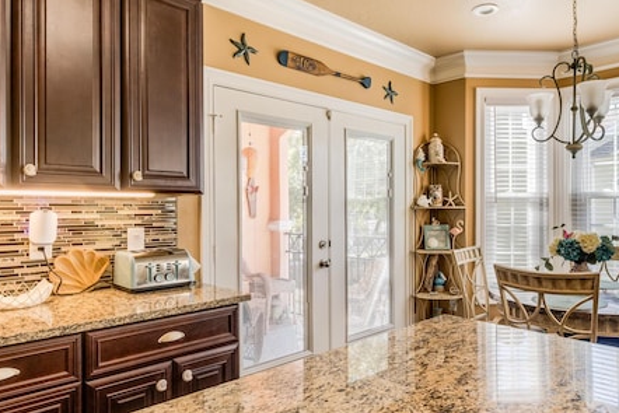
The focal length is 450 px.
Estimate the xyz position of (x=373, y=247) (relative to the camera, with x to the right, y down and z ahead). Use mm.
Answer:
(545, 344, 3771)

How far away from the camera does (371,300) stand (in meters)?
3.75

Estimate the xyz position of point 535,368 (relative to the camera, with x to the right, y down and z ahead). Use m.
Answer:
(0.58, 0.42, 1.09)

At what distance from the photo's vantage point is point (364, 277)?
145 inches

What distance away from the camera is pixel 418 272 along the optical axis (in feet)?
13.5

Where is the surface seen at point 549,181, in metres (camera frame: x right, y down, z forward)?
(2.22, -0.23, 3.96)

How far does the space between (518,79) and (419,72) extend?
0.92 metres

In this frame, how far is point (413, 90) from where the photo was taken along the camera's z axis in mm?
4183

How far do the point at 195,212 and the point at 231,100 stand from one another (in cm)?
73

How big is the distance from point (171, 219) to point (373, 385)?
1.89 m

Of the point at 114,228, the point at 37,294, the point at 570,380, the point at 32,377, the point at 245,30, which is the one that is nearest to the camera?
the point at 570,380

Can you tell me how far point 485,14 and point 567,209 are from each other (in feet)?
6.21

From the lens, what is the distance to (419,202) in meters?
4.07

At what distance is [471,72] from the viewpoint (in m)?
4.06

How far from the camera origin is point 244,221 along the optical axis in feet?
9.59

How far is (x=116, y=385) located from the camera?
70.6 inches

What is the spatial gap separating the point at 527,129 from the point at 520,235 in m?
0.99

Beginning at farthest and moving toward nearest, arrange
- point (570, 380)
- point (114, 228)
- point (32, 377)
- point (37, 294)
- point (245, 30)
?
point (245, 30), point (114, 228), point (37, 294), point (32, 377), point (570, 380)

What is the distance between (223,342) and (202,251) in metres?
0.73

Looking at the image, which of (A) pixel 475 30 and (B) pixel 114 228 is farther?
(A) pixel 475 30

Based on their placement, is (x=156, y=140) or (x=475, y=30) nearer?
(x=156, y=140)

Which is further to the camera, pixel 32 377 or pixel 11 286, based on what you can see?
pixel 11 286

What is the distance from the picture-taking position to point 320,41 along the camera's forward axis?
11.2 ft
